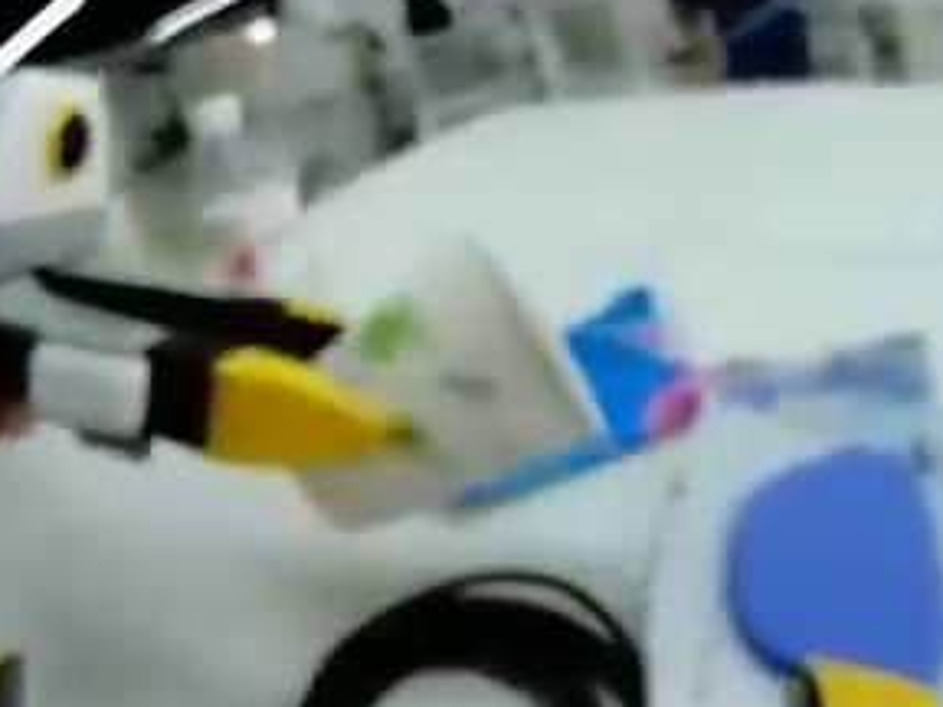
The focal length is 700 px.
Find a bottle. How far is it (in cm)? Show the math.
Position in the image: (247, 188)
Edge pixels: (191, 196), (299, 191)
Span in pixels = √((299 - 191)² + (196 - 191)²) = 108 px
True span ≈ 6.8 cm
Depth = focal length · true span / span in pixels = 700 · 6.8 / 108 = 44.1 cm
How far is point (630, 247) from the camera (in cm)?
47.0
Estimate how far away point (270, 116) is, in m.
3.074
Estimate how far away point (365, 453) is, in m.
0.181
